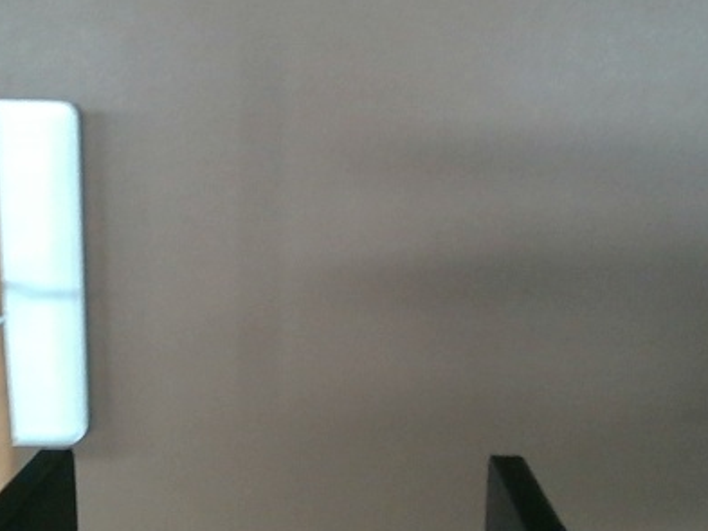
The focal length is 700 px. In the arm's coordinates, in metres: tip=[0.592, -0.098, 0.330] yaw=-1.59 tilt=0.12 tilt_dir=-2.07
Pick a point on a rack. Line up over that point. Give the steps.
Rack: pixel (35, 270)
Going straight down, the gripper lands at: (263, 254)
Offset right in the image ≈ -0.155 m
Offset up in the image ≈ -0.006 m
Image right, in the arm's axes = (cos(yaw), sin(yaw)) = (cos(-1.59), sin(-1.59)) = (-0.019, -1.000)
Image up, in the arm's axes = (-sin(yaw), cos(yaw)) = (1.000, -0.019)
Move = offset right · image right + offset up · image up = -0.155 · (-0.019, -1.000) + (-0.006) · (1.000, -0.019) = (-0.003, 0.155) m
Target = tip + move = (0.592, -0.098) + (-0.003, 0.155) = (0.589, 0.057) m
Distance to move = √((-0.003)² + 0.155²) = 0.155 m
Lined up before moving (within 0.02 m)? 0.155 ≥ 0.02, so no
